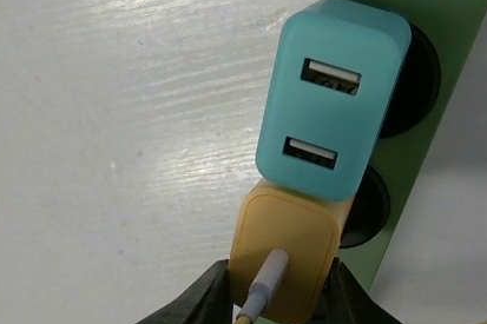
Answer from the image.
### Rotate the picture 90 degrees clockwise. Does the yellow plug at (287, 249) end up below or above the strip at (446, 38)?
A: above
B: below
A

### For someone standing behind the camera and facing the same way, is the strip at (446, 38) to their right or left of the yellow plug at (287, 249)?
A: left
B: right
B

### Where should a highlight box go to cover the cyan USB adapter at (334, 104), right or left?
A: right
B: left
A

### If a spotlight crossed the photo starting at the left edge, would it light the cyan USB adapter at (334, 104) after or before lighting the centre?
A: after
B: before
A

